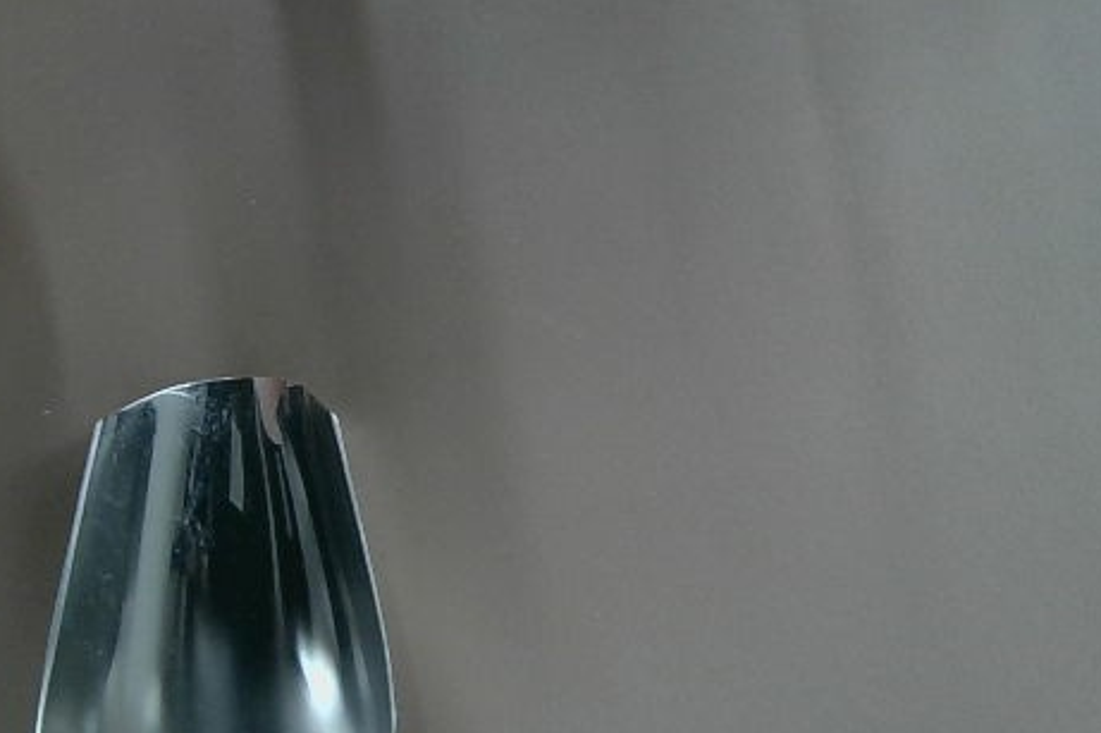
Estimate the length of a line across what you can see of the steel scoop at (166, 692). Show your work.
True size ≈ 9.6 cm
Edges: (41, 692), (392, 692)
Apparent size = 392 - 41 = 351 px
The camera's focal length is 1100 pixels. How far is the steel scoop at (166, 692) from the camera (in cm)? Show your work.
Distance from the camera = focal length × true size / apparent size = 1100 × 9.6 / 351 = 30.1 cm
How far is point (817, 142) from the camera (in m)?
0.33
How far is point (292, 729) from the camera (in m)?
0.30
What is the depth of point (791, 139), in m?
0.33
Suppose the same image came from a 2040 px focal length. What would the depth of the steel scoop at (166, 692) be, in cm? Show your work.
Distance from the camera = focal length × true size / apparent size = 2040 × 9.6 / 351 = 55.8 cm
